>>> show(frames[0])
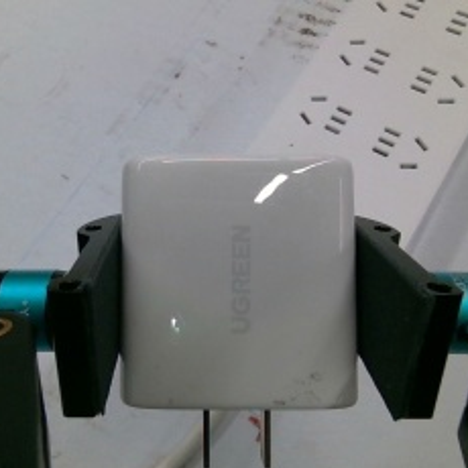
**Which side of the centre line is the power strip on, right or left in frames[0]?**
right

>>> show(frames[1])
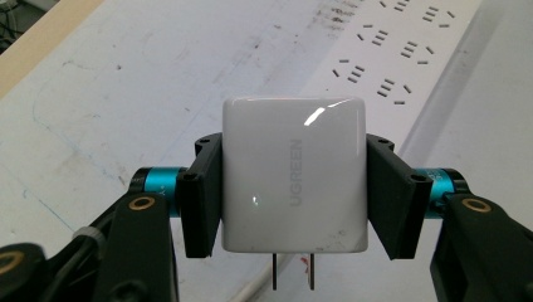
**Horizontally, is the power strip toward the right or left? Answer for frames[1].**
right

